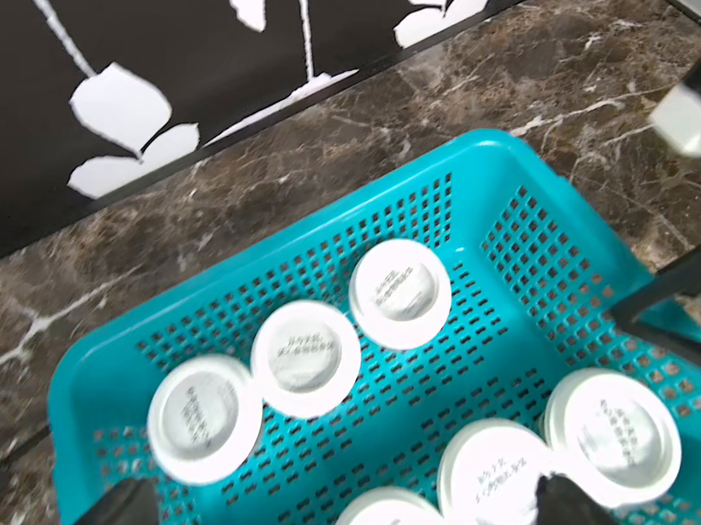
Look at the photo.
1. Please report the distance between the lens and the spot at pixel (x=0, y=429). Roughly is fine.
36 centimeters.
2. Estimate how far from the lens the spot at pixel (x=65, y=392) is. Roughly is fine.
26 centimeters.
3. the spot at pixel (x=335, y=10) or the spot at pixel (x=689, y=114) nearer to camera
The spot at pixel (x=689, y=114).
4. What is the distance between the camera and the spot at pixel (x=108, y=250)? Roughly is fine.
42 centimeters.
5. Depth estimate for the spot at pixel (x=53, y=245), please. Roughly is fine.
43 centimeters.
